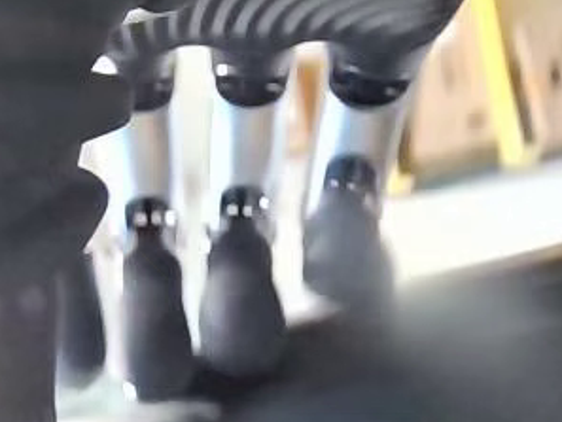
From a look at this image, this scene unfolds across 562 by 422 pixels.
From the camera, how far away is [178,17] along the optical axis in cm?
8.4

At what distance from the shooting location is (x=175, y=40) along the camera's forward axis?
92 millimetres

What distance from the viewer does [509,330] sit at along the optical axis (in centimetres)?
13.2

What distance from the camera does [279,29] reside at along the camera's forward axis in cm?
8.6

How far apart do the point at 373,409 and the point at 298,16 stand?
78mm

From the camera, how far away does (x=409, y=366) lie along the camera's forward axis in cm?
12.7

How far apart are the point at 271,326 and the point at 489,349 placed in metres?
0.045

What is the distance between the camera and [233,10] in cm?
8.5

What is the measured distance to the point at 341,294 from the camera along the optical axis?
125mm

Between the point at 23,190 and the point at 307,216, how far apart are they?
85 millimetres

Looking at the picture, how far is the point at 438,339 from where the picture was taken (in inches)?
5.17

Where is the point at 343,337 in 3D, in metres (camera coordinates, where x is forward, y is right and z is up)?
(0.135, 0.014, -0.029)

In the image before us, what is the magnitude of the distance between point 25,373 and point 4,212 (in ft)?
0.051

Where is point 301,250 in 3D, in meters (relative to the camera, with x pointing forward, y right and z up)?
(0.128, 0.004, -0.009)

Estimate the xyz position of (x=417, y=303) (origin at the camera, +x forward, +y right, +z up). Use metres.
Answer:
(0.139, 0.030, -0.022)

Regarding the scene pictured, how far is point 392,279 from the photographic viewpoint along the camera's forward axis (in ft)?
0.441
